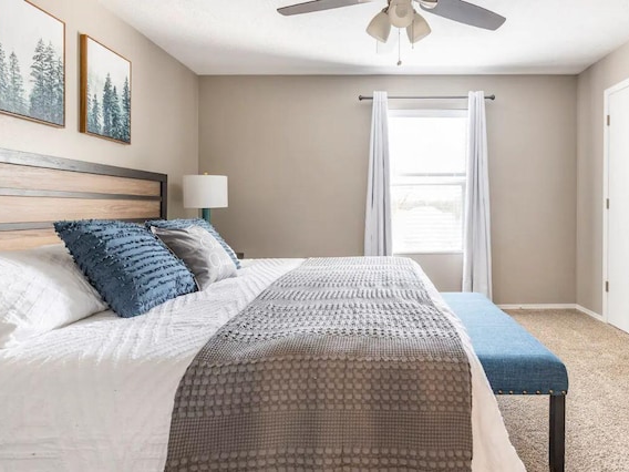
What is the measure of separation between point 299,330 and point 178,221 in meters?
1.67

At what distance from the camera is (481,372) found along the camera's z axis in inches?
48.3

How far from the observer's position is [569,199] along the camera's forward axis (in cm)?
477

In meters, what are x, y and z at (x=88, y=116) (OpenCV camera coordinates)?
(-1.42, -0.75, 2.99)

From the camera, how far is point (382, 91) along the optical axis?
4.75 m

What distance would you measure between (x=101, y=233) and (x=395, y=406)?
137 cm

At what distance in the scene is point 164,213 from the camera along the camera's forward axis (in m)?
3.89

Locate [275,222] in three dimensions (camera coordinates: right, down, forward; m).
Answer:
(-0.40, -0.14, 4.89)

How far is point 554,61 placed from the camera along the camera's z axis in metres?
4.33

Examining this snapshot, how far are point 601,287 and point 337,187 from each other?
105 inches

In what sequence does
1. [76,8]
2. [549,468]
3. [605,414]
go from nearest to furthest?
1. [549,468]
2. [605,414]
3. [76,8]

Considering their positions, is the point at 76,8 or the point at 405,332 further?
the point at 76,8

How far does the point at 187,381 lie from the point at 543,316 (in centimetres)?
414

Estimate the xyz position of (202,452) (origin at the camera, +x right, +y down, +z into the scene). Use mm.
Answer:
(-272, 525, 1151)

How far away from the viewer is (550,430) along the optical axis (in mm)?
1717

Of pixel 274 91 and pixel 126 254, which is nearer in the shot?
pixel 126 254

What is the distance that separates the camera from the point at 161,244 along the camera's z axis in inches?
88.7

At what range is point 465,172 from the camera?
15.7 ft

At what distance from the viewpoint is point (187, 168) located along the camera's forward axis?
4706mm

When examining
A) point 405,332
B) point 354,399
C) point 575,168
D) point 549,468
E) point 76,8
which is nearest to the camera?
point 354,399

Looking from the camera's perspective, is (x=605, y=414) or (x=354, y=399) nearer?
(x=354, y=399)

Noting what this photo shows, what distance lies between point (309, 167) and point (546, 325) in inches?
105

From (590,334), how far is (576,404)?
1652mm
